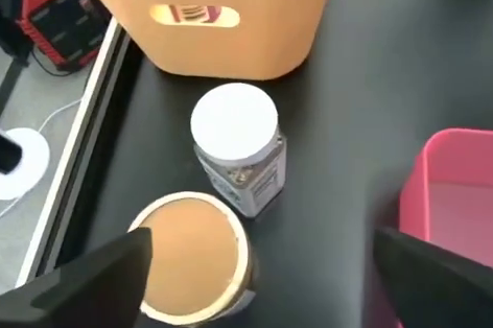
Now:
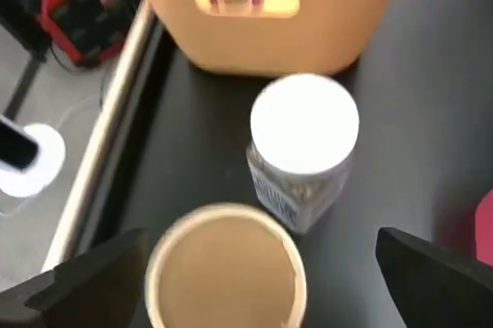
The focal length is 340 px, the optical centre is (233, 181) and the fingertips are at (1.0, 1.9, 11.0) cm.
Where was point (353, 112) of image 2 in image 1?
[272, 113]
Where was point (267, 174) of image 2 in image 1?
[210, 164]
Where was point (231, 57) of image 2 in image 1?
[190, 63]
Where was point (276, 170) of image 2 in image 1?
[215, 160]
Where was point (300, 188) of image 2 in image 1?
[236, 173]
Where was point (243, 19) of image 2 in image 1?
[196, 27]
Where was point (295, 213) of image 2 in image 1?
[237, 195]
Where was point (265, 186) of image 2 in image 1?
[213, 175]
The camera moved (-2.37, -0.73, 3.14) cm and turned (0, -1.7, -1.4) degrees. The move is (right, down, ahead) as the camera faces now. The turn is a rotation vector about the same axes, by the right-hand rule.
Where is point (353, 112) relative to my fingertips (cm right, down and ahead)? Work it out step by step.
In image 1: (272, 113)
Lens distortion: small
Corrected for the turn = (272, 113) rotated by (0, 1.7, 1.4) degrees = (284, 114)
Disparity in x = 284 - 353 = -69 px
Pixels from centre = 284 - 233 = 51 px
Depth = (focal length * move right - pixels from centre * move ahead) / disparity = (340 * (-2.37) - 51 * 3.14) / (-69) = (-805.8 - 160.14) / (-69) = -965.94 / (-69) = 14.0 cm
Right of the camera = (x - centre x) * depth / focal length = (353 - 233) * 14.0 / 340 = 4.9 cm
Down from the camera = (y - centre y) * depth / focal length = (112 - 181) * 14.0 / 340 = -2.8 cm
From the fingertips = (right, down, depth) - fingertips = (4.9, -2.8, 14.0) - (1.0, 1.9, 11.0) = (3.9, -4.7, 3.0) cm
Would closing now pinch that exact spot? no
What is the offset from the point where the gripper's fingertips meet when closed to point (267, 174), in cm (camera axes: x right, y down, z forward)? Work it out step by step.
In image 1: (210, 164)
Lens distortion: small
Corrected for the turn = (210, 164) rotated by (0, 1.7, 1.4) degrees = (221, 164)
Disparity in x = 221 - 267 = -46 px
Pixels from centre = 221 - 233 = -12 px
Depth = (focal length * move right - pixels from centre * move ahead) / disparity = (340 * (-2.37) - (-12) * 3.14) / (-46) = (-805.8 - (-37.68)) / (-46) = -768.12 / (-46) = 16.7 cm
Right of the camera = (x - centre x) * depth / focal length = (267 - 233) * 16.7 / 340 = 1.7 cm
Down from the camera = (y - centre y) * depth / focal length = (174 - 181) * 16.7 / 340 = -0.3 cm
From the fingertips = (right, down, depth) - fingertips = (1.7, -0.3, 16.7) - (1.0, 1.9, 11.0) = (0.7, -2.2, 5.7) cm
Would closing now pinch that exact spot? no
